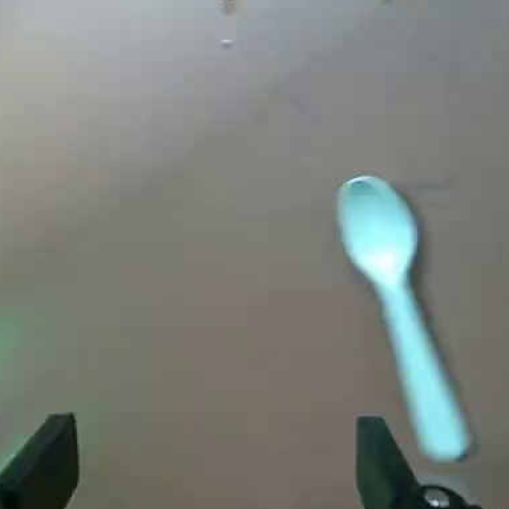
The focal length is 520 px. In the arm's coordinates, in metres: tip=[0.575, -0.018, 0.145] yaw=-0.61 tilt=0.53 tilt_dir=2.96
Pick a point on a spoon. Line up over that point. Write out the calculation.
Spoon: pixel (399, 307)
Going straight down, the gripper lands at: (358, 269)
Error right in the picture ≈ 0.024 m
Error up in the picture ≈ -0.015 m
Picture right, in the arm's axes = (cos(yaw), sin(yaw)) = (cos(-0.61), sin(-0.61)) = (0.820, -0.573)
Picture up, in the arm's axes = (-sin(yaw), cos(yaw)) = (0.573, 0.820)
Move = error right × picture right + error up × picture up = 0.024 × (0.820, -0.573) + (-0.015) × (0.573, 0.820) = (0.011, -0.026) m
Goal = tip + move = (0.575, -0.018) + (0.011, -0.026) = (0.586, -0.044) m
Distance to move = √(0.011² + (-0.026)²) = 0.028 m
Lined up to begin with (within 0.02 m)? 0.028 ≥ 0.02, so no
